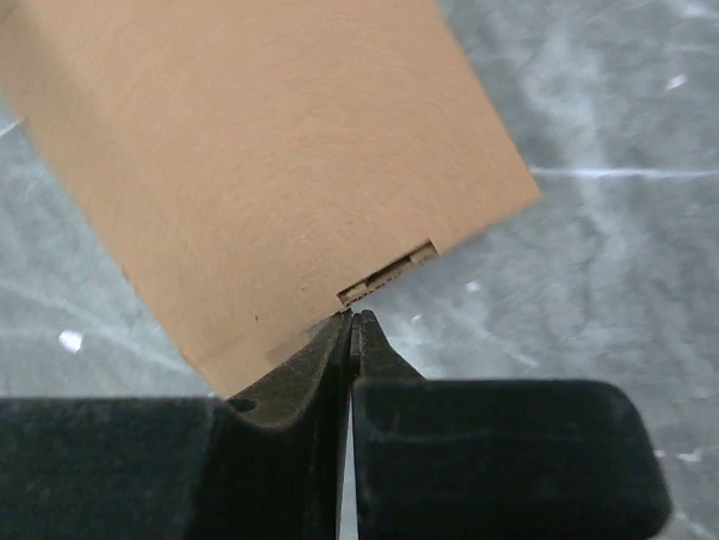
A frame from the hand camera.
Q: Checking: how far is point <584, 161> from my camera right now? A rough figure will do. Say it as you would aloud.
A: Eighteen centimetres.
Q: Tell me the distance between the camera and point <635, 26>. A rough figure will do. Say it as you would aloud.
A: Seventeen centimetres.
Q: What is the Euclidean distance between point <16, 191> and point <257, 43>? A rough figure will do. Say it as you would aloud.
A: Twelve centimetres.
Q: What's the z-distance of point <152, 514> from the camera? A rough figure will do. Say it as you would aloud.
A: Three centimetres.
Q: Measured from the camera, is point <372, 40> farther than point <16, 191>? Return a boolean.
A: False
